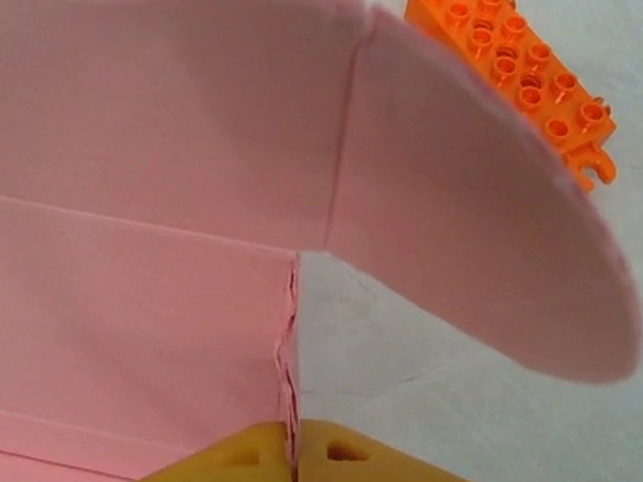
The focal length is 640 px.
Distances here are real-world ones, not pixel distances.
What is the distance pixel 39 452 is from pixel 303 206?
0.135 meters

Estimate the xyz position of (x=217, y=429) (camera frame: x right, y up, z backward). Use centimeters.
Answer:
(-2.2, -4.0, -13.4)

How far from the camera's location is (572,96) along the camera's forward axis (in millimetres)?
242

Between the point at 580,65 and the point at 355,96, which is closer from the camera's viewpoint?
the point at 355,96

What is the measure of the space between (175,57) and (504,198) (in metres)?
0.040

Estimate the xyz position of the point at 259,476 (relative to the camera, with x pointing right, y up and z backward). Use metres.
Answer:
(-0.007, -0.027, -0.074)

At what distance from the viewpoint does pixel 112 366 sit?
0.120m

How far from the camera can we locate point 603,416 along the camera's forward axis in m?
0.212

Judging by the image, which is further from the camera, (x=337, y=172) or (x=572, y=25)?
(x=572, y=25)

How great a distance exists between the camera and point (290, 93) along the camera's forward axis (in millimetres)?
64

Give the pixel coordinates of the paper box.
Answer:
(17, 156)

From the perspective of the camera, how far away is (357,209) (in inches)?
3.02

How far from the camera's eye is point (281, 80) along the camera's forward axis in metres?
0.063

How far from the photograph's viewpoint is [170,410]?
132 millimetres

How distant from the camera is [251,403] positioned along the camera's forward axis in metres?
0.120

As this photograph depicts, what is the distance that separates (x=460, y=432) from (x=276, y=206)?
0.154 metres

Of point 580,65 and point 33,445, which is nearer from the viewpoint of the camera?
point 33,445

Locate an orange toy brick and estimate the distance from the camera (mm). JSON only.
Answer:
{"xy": [510, 65], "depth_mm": 246}

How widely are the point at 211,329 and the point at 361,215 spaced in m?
0.038
